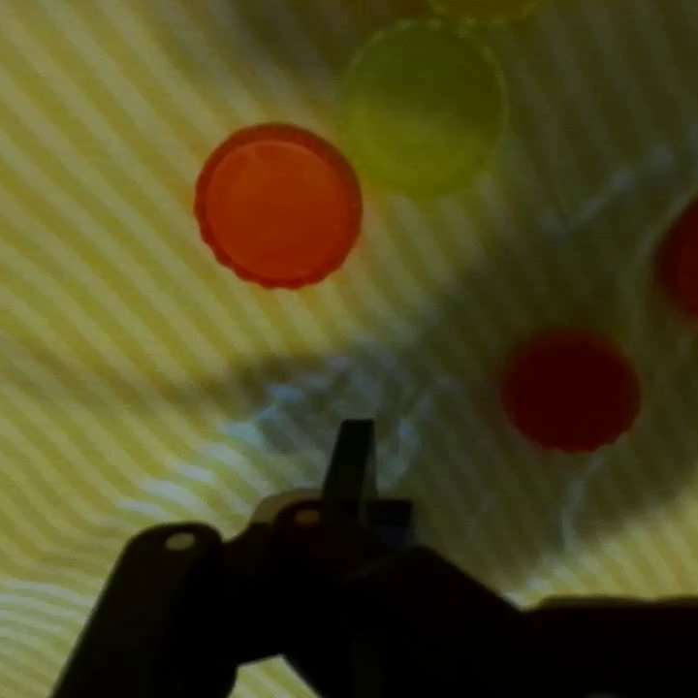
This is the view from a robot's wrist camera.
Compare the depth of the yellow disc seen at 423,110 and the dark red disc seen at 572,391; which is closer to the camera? yellow disc
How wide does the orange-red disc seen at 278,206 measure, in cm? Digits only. 3.2
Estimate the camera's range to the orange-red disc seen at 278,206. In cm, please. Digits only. 14.0
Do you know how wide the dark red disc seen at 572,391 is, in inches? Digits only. 1.3
